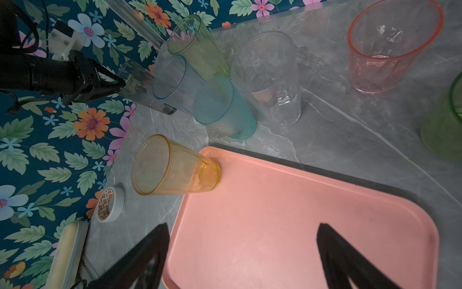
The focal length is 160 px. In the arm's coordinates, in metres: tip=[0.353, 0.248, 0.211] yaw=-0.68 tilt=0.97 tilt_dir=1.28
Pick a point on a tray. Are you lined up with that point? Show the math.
Tray: pixel (242, 241)
Spot straight below the gripper: (298, 219)
Gap right in the picture ≈ -0.098 m
Gap up in the picture ≈ -0.033 m
Picture right, in the arm's axes = (cos(yaw), sin(yaw)) = (cos(-0.68), sin(-0.68)) = (0.778, -0.629)
Picture up, in the arm's axes = (-sin(yaw), cos(yaw)) = (0.629, 0.778)
Move = gap right · picture right + gap up · picture up = -0.098 · (0.778, -0.629) + (-0.033) · (0.629, 0.778) = (-0.097, 0.036) m
Goal = tip + move = (0.353, 0.248) + (-0.097, 0.036) = (0.256, 0.284) m
Distance to move = √((-0.097)² + 0.036²) = 0.103 m
Lined up (within 0.02 m)? 0.103 ≥ 0.02, so no
